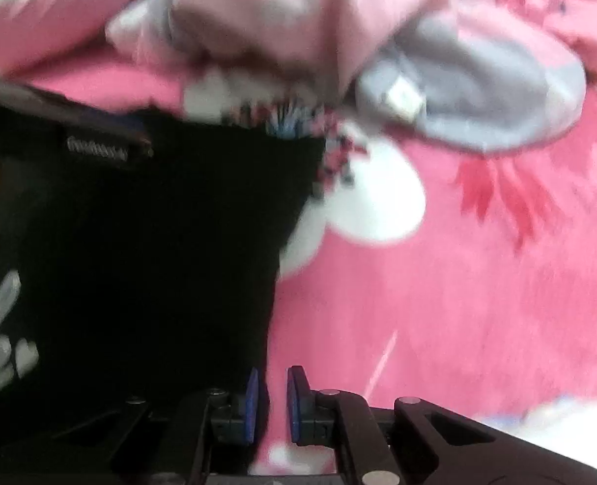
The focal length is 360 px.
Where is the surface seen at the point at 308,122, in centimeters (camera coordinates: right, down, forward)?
(1.0, -11.0, 32.2)

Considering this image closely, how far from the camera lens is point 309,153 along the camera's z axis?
0.950ft

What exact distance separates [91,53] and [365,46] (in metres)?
0.410

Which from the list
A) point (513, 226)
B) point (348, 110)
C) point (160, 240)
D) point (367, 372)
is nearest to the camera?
point (367, 372)

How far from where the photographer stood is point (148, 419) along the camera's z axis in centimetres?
7.6

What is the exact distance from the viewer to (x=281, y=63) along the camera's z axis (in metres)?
0.314

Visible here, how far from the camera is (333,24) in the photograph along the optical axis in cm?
26.2

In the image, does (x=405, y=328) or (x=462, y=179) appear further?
(x=462, y=179)

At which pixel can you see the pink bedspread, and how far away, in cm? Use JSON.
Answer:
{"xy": [498, 271], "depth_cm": 24.4}

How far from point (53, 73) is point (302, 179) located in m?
0.423

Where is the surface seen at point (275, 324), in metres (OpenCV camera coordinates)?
(-0.013, 0.047, 0.206)

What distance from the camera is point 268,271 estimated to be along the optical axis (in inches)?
8.69

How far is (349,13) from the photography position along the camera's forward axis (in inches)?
9.93

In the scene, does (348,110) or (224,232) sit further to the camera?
(348,110)

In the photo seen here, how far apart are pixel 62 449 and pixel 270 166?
9.54 inches

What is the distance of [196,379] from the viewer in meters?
0.179

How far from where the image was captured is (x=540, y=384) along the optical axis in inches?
7.58

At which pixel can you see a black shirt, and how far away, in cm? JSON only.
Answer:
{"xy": [120, 256], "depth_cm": 21.6}

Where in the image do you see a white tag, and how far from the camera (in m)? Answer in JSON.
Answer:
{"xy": [405, 96], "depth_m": 0.308}

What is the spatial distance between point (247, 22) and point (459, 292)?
255mm
